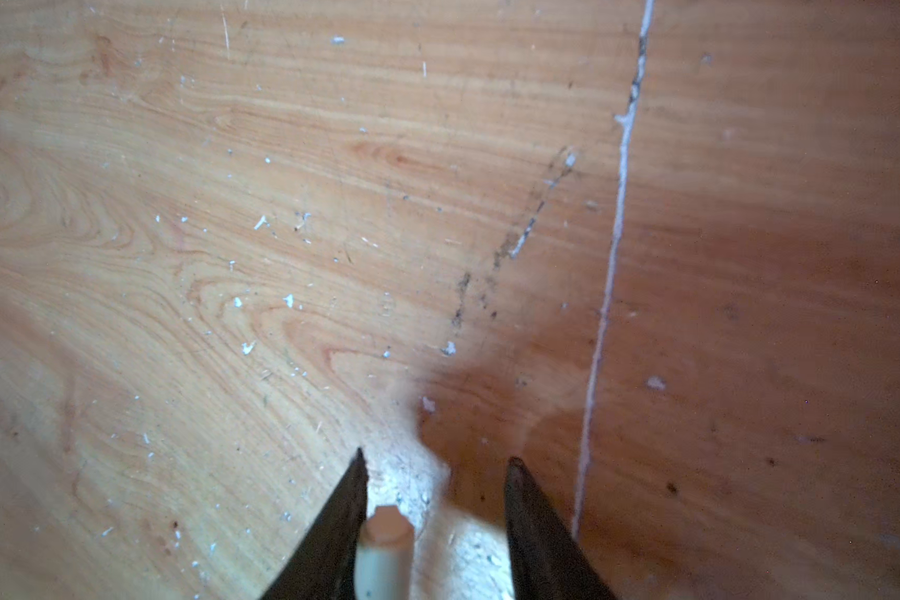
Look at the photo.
Can you tell how far the tan pen is from the camera, in centimeters? Answer: 7.3
How far to the left or right of where the gripper is pointing is the tan pen, in centimeters? Positive means left. Answer: 0.9
